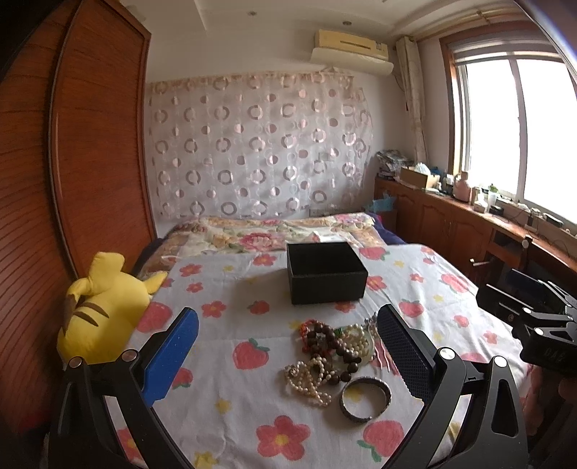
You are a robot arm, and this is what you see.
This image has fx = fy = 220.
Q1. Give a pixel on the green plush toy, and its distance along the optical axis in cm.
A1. green plush toy not found

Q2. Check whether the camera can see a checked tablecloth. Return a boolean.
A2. false

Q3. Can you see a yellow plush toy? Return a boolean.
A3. true

